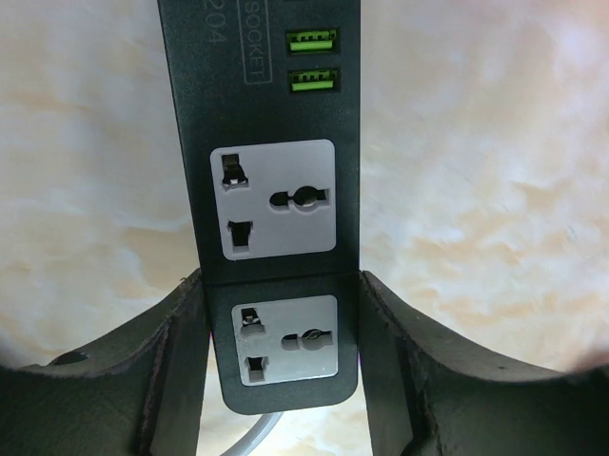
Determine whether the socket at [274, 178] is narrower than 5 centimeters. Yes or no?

yes

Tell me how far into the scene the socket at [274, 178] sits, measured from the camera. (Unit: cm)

11.4 centimeters from the camera.

